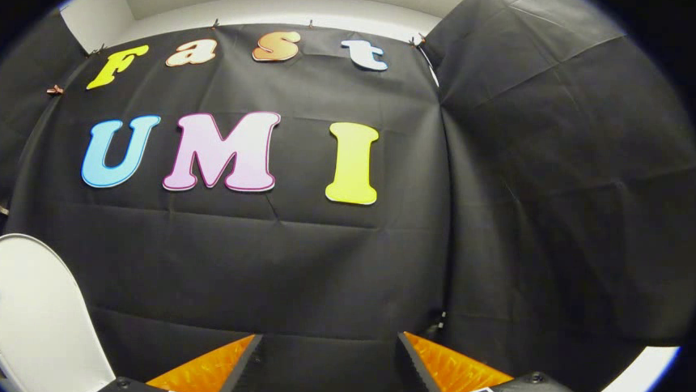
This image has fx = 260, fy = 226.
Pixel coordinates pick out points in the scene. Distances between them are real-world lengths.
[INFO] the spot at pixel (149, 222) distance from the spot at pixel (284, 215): 42.5 centimeters
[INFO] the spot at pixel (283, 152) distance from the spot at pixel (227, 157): 17.7 centimeters
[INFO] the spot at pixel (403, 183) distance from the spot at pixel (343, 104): 38.9 centimeters
